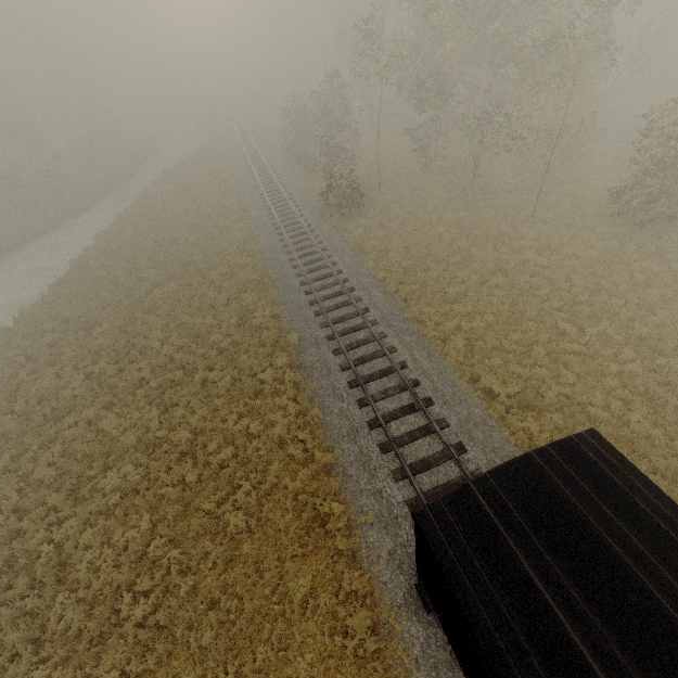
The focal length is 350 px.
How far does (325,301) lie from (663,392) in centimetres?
1353

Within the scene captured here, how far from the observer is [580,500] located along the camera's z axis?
16.4 ft

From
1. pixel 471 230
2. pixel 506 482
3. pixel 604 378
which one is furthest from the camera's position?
pixel 471 230

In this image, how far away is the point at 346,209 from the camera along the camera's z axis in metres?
25.8

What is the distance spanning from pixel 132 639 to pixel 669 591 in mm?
11597

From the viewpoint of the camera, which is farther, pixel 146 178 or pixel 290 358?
pixel 146 178

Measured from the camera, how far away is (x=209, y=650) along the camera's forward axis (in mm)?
8898

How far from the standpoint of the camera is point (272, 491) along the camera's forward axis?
1175 centimetres

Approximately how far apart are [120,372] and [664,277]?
84.9 ft

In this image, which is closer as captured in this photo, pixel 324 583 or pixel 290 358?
pixel 324 583

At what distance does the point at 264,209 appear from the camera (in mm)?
28110

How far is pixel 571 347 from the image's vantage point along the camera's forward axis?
546 inches

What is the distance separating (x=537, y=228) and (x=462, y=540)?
20.6m

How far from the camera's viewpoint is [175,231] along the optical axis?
96.0 feet

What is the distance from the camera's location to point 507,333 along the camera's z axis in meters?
15.2

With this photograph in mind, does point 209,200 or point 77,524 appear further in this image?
point 209,200

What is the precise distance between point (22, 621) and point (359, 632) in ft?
31.2

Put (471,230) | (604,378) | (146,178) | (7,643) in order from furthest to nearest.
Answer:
(146,178), (471,230), (604,378), (7,643)

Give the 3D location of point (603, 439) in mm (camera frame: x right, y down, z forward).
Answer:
(4387, 1672, 5770)
